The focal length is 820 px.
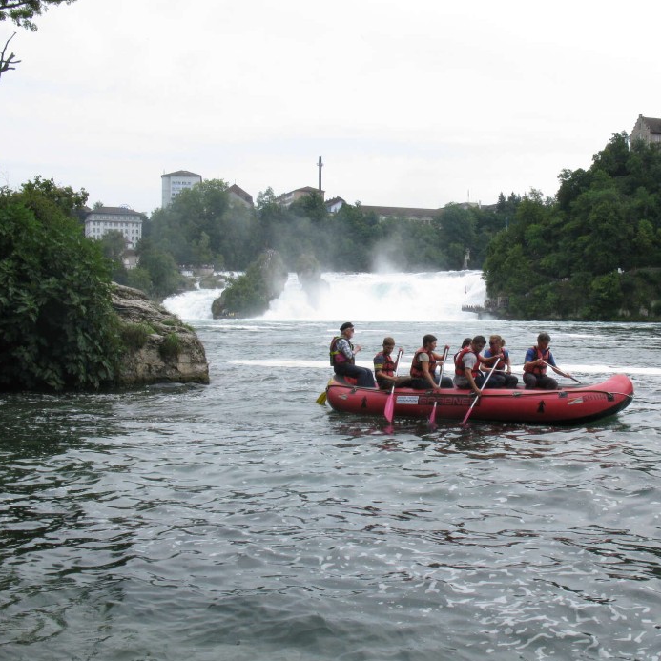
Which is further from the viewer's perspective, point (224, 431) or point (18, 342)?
point (18, 342)

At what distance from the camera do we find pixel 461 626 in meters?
5.44

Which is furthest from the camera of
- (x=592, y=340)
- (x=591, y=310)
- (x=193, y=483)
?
(x=591, y=310)

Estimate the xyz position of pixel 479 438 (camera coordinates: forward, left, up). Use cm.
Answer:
(1247, -226, -164)

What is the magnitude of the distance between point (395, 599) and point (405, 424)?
800 centimetres

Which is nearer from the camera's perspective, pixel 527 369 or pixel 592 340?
pixel 527 369

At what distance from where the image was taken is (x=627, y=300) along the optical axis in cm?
7578

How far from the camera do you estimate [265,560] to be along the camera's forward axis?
21.8ft

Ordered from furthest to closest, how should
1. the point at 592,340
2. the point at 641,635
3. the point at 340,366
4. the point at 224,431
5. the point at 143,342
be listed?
1. the point at 592,340
2. the point at 143,342
3. the point at 340,366
4. the point at 224,431
5. the point at 641,635

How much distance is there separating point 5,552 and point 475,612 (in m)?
3.80

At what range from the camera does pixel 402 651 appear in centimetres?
506

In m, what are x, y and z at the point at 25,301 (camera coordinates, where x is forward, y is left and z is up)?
(16.14, 5.93, 0.56)

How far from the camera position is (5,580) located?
20.1 ft

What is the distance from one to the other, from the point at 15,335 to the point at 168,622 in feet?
40.3

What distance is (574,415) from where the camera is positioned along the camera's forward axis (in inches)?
524

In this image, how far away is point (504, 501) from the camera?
335 inches

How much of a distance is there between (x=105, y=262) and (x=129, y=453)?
8.07 meters

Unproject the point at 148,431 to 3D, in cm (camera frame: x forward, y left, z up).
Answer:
(1262, 278, -154)

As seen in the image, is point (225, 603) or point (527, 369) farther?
point (527, 369)

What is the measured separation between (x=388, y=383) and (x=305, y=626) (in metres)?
9.43

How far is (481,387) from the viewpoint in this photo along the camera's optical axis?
1419cm

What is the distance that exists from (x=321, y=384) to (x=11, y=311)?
7272mm

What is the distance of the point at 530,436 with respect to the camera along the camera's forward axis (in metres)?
12.6
